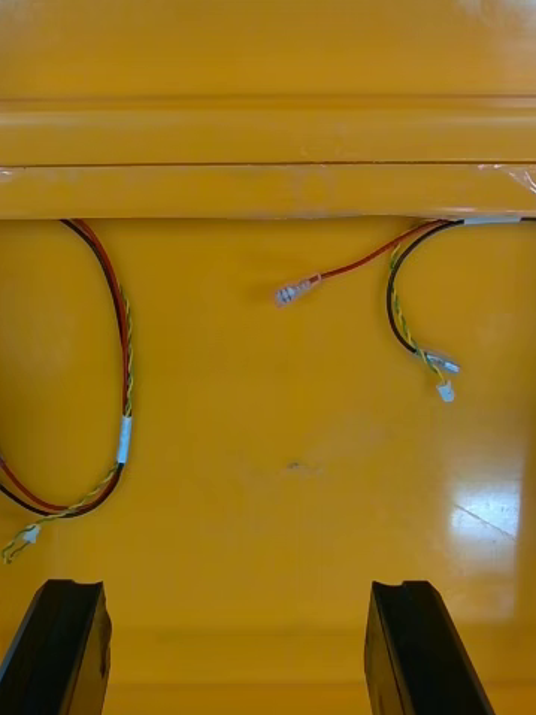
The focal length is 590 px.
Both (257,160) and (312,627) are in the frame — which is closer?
(257,160)

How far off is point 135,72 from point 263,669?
308mm

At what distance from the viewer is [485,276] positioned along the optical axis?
0.252 m

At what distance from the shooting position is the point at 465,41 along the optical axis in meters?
0.215

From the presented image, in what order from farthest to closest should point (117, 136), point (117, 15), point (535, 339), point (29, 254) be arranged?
point (535, 339) > point (29, 254) > point (117, 15) > point (117, 136)

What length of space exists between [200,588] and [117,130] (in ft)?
0.774

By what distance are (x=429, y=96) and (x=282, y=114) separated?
88 mm

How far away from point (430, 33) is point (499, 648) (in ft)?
1.026

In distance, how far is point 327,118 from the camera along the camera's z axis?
16.4 centimetres

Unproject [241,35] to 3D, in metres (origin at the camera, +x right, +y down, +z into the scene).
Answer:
(-0.010, -0.120, 0.209)

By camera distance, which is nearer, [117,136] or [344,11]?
[117,136]

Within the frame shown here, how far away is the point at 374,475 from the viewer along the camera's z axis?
0.946 ft

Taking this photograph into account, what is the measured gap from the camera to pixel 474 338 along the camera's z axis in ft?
0.863

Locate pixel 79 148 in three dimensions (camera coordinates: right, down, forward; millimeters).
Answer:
(-54, -60, 163)

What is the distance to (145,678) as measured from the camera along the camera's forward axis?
0.333m

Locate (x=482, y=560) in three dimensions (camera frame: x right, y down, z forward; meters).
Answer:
(0.109, 0.103, 0.313)

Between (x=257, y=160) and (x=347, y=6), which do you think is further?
(x=347, y=6)

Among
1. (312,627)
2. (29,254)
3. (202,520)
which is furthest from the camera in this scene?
(312,627)

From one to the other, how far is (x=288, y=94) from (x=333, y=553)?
21.8 cm

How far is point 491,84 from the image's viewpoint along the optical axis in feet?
0.727

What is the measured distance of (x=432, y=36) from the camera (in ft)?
0.701

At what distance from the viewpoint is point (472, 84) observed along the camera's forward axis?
0.725 feet

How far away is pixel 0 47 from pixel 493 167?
179 mm
